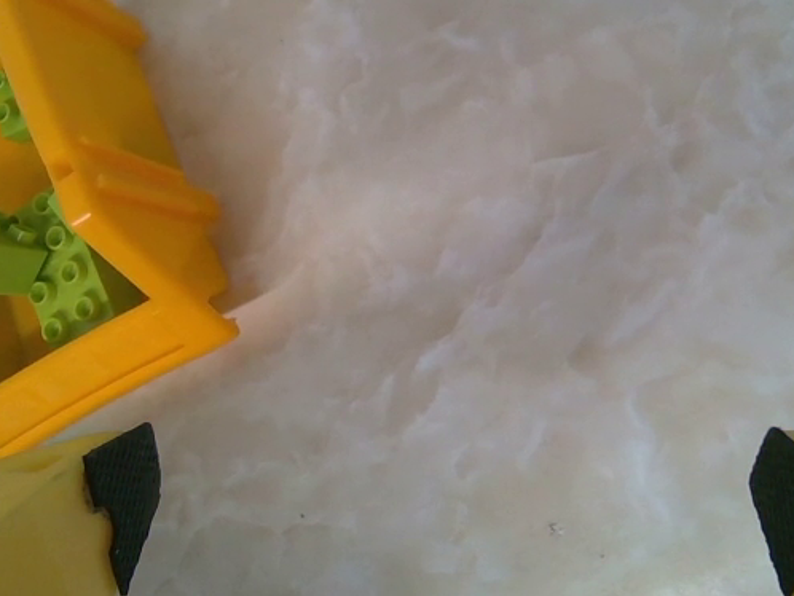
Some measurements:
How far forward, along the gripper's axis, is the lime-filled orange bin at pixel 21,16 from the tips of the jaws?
0.139 m.
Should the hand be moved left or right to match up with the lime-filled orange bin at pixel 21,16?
Left.
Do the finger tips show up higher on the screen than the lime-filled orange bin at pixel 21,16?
No.
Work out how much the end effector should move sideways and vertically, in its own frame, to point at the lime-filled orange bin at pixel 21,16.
0.136 m left; 0.047 m up.
